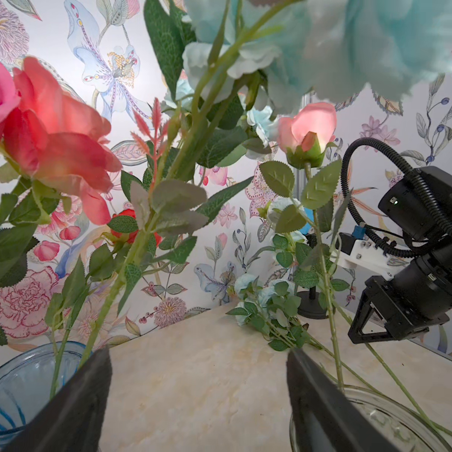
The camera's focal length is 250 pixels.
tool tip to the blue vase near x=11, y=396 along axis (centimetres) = 8
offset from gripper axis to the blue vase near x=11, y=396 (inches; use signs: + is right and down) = -7, 6
